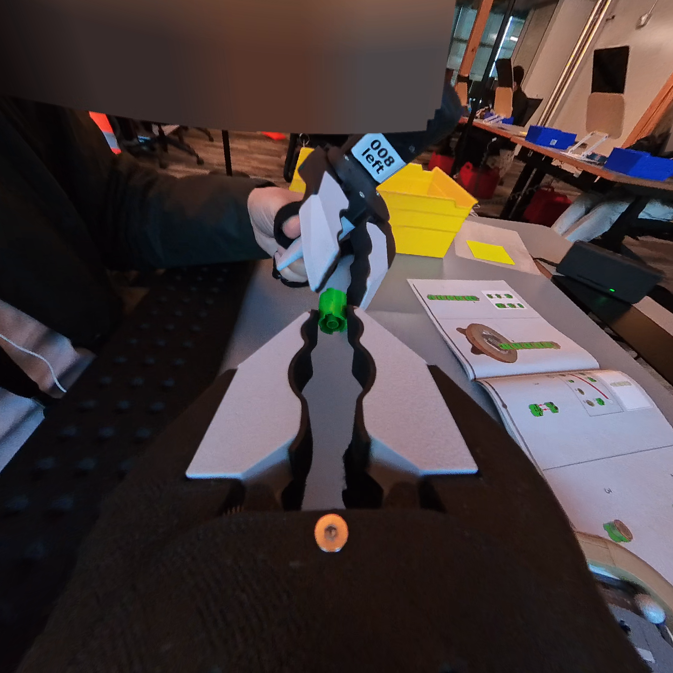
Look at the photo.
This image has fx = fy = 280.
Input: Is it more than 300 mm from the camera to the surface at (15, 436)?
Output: Nope.
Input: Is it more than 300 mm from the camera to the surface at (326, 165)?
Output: Nope.
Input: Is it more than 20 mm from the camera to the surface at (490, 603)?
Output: Yep.
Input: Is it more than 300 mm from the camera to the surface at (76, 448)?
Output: Nope.
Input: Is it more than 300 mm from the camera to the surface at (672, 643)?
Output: Nope.
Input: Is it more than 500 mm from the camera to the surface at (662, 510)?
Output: Nope.
